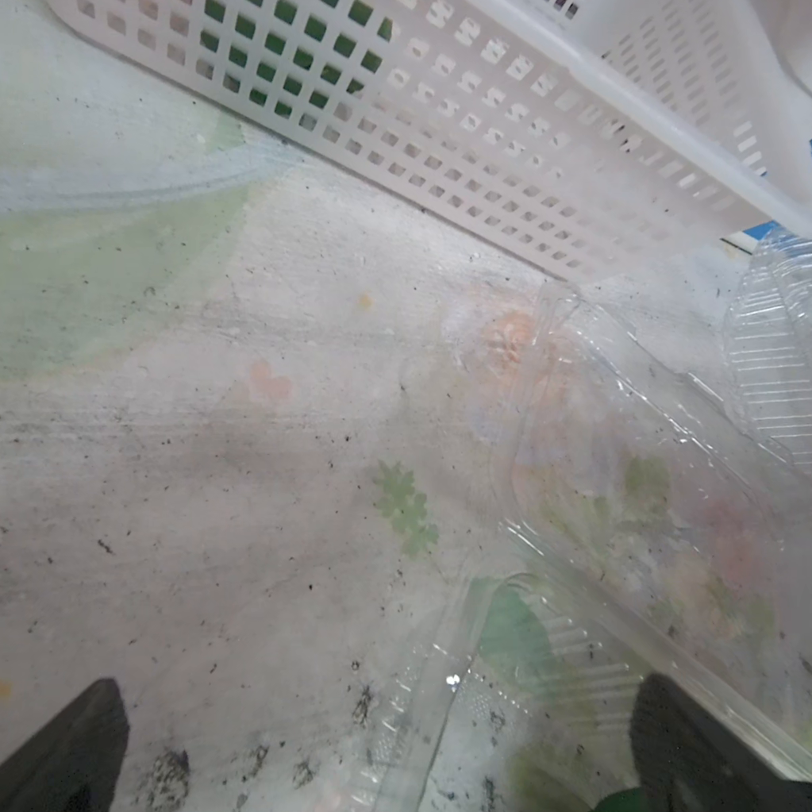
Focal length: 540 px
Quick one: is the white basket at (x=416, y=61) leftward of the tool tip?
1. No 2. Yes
1.

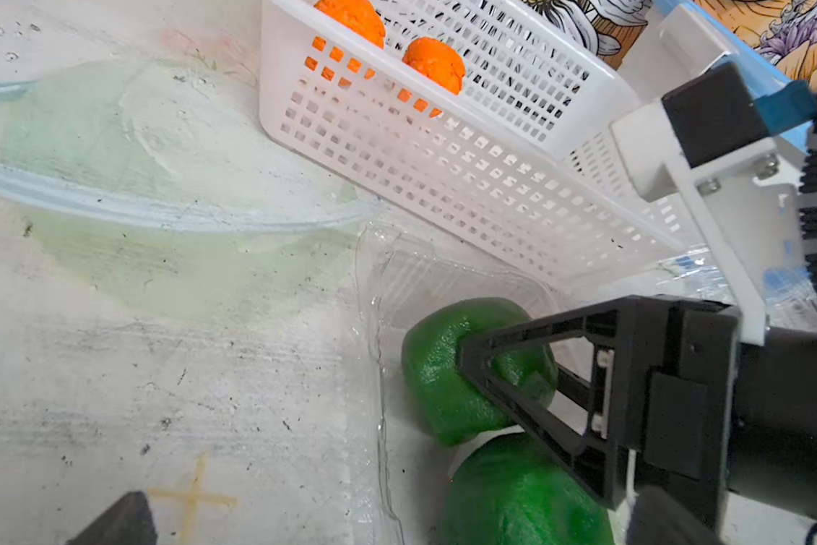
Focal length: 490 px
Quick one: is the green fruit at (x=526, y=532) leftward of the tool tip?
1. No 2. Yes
1.

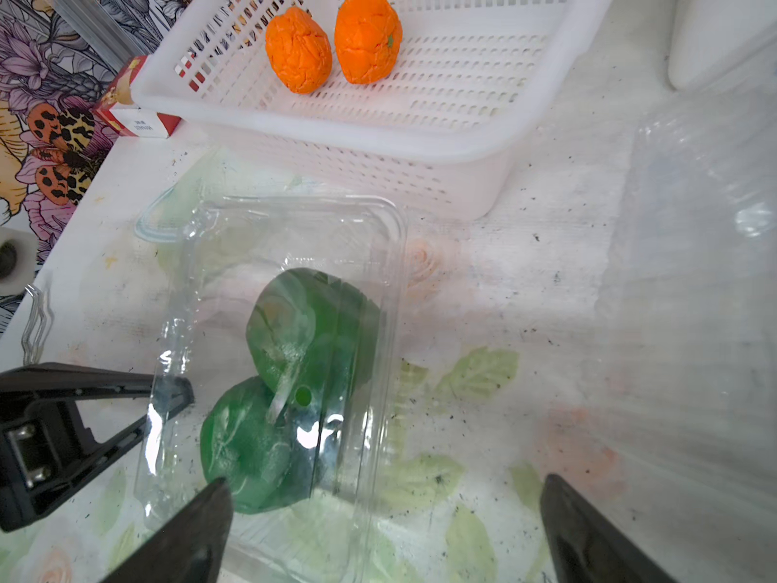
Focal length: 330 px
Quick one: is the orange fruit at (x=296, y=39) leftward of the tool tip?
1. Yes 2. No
1.

